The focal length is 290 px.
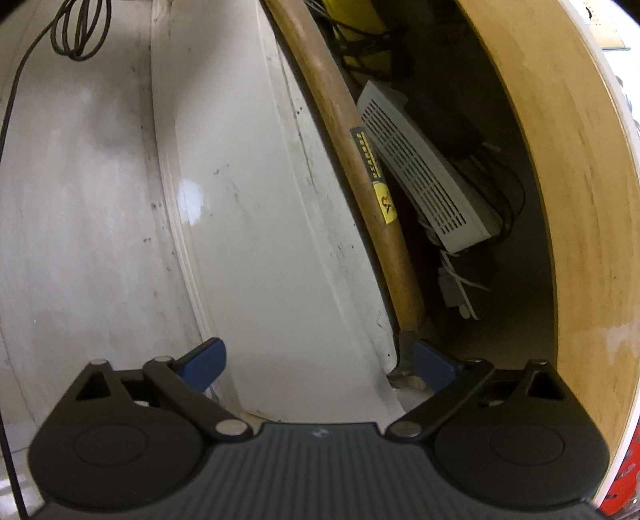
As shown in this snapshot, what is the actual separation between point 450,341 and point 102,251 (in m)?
0.329

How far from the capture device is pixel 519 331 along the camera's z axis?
22.9cm

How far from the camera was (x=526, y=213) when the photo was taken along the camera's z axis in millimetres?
254

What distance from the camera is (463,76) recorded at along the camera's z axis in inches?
9.48

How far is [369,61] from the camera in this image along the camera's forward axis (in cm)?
21.6

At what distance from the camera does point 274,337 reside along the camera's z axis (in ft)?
0.647

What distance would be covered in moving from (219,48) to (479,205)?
22.4 cm

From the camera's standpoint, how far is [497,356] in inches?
7.99

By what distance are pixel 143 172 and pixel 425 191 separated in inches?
10.77

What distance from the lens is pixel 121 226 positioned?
245mm

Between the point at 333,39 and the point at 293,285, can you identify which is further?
the point at 333,39

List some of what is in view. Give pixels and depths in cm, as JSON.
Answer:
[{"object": "hammer handle", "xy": [360, 159], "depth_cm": 17.4}]

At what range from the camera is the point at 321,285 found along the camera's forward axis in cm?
16.6

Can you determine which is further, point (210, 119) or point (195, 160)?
point (195, 160)

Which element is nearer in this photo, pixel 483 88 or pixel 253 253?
pixel 253 253

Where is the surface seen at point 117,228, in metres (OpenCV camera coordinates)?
(-0.194, -0.040, 0.241)

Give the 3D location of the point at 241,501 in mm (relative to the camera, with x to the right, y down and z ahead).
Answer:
(-12, 37, 36)

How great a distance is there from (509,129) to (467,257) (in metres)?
0.162
